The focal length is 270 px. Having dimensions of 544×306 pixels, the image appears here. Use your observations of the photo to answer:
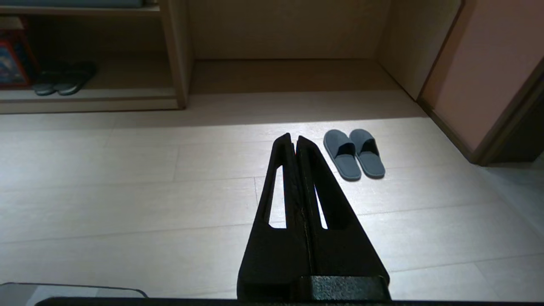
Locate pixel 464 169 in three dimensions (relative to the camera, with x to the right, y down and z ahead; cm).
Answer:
(76.5, 6.2, 108.2)

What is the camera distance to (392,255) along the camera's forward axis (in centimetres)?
80.1

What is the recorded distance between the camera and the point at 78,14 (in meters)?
0.982

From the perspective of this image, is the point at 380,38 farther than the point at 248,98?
Yes

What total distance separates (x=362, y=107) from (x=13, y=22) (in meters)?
1.613

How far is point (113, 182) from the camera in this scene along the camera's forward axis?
945 mm

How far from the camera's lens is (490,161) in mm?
1089

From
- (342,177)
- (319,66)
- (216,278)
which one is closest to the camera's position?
(216,278)

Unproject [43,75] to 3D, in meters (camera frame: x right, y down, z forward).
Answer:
(-1.034, -0.353, 1.220)

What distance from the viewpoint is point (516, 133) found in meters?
0.996

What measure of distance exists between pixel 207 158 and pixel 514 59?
1.147 meters

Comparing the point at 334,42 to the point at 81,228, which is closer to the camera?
the point at 81,228

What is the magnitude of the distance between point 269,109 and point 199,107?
13.12 inches

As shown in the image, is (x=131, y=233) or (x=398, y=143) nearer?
(x=131, y=233)

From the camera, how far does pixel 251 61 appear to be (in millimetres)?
1667

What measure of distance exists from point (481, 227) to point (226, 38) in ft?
4.919

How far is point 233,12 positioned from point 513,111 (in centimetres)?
135.4

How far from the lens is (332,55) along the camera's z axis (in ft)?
5.732

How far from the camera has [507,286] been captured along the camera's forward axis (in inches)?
29.29

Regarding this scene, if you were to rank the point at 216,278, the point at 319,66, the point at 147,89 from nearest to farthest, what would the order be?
the point at 216,278 → the point at 147,89 → the point at 319,66

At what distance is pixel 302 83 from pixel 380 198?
0.812 metres

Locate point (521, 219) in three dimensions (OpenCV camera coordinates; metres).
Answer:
(0.845, 0.222, 0.917)

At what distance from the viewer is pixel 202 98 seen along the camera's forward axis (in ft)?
4.448
